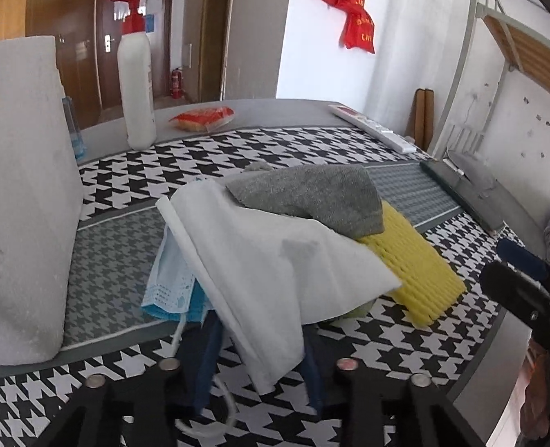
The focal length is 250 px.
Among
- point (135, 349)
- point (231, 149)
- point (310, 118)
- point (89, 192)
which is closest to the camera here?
point (135, 349)

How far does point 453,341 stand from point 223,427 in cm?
16.6

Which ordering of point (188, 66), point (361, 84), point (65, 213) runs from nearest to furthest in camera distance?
point (65, 213), point (361, 84), point (188, 66)

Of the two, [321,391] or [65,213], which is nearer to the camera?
[321,391]

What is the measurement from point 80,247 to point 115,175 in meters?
0.10

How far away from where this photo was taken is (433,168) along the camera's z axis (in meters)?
0.34

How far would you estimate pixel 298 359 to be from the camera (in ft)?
0.32

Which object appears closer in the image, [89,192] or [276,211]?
[276,211]

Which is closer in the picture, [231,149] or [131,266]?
[131,266]

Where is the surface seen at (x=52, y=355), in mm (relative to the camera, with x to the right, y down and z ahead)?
(-125, 71, 85)

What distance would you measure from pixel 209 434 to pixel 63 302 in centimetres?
11.8

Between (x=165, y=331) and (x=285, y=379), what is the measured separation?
0.07 metres

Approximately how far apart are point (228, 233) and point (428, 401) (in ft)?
0.36

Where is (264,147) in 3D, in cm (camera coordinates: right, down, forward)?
(-1.2, -9.5, 30.1)

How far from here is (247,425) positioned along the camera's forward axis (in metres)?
0.09

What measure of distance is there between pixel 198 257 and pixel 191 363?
0.184 feet

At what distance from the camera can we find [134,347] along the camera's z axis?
10.8cm

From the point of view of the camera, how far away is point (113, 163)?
0.24m

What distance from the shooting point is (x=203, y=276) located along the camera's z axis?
0.371 ft

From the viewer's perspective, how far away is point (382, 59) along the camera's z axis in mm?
1378

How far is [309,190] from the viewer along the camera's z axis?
14.6 centimetres

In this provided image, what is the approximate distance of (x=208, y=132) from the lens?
1.018 ft

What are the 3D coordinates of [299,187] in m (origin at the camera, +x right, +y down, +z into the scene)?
(0.014, -0.021, 0.146)
